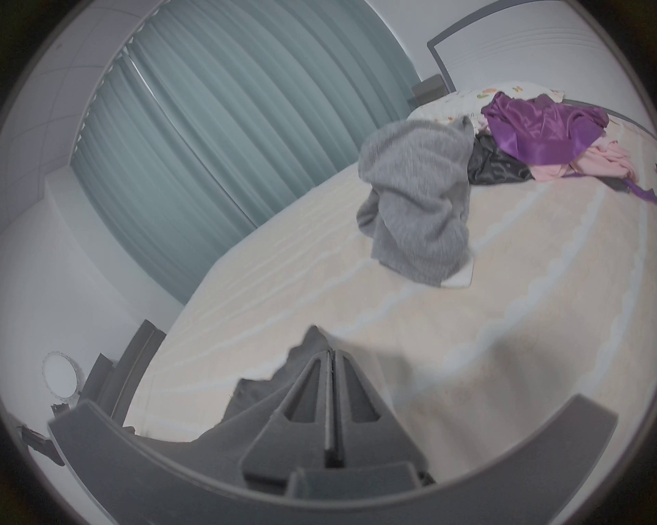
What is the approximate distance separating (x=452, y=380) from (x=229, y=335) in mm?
345

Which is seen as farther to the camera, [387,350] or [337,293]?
[337,293]

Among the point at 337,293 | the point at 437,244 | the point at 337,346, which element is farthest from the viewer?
the point at 337,293

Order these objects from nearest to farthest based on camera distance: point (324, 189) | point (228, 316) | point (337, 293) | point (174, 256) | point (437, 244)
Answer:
1. point (437, 244)
2. point (337, 293)
3. point (228, 316)
4. point (324, 189)
5. point (174, 256)

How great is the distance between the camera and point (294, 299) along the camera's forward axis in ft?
0.853

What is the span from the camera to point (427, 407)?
0.278 feet

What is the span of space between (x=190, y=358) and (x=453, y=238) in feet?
1.716

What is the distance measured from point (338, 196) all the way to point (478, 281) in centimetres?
48.5

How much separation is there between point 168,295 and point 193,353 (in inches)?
89.61

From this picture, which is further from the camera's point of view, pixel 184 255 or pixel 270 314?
pixel 184 255

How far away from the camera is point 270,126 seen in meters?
1.006

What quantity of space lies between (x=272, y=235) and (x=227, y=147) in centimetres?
96.9

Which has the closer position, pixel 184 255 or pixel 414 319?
pixel 414 319

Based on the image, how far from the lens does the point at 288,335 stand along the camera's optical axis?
210 millimetres

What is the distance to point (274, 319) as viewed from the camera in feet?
0.825

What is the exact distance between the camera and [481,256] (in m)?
0.136

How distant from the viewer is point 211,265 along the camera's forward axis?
157.9cm

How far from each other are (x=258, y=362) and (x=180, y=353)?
38.6cm

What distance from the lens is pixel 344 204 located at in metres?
0.446

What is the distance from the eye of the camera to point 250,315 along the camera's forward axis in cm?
29.8

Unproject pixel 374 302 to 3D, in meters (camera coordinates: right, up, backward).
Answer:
(0.048, -0.041, -0.174)

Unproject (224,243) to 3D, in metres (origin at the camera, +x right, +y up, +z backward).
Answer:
(-0.927, 0.171, -1.457)

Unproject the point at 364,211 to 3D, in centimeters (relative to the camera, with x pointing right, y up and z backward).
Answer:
(6.1, 8.4, -28.0)
